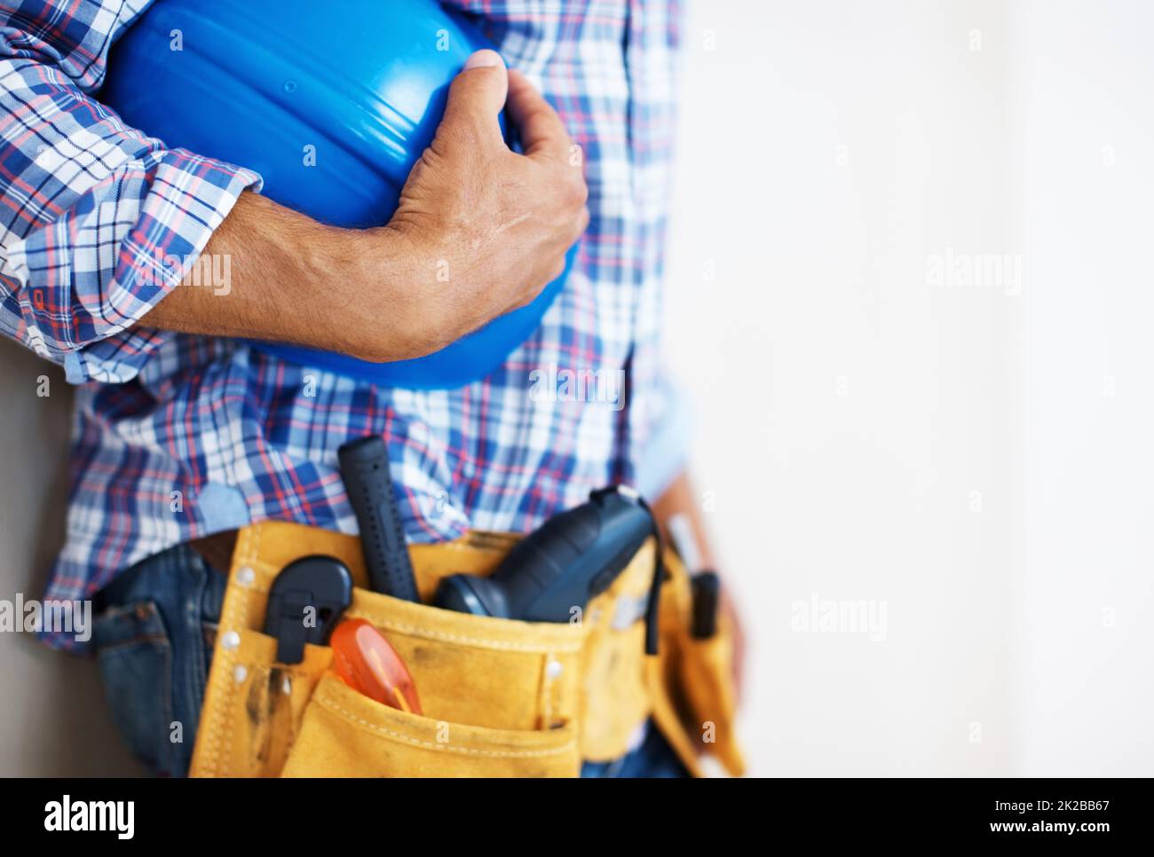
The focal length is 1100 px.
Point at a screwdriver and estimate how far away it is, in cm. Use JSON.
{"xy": [373, 665], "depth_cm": 64.4}
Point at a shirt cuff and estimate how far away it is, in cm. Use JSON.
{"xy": [146, 260], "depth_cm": 55.3}
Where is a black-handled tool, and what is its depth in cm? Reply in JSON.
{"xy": [564, 565], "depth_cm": 68.2}
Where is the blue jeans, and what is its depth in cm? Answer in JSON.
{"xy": [180, 660], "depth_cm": 70.5}
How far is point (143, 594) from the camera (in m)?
0.706
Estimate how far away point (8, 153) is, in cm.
55.2
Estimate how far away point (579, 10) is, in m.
0.710
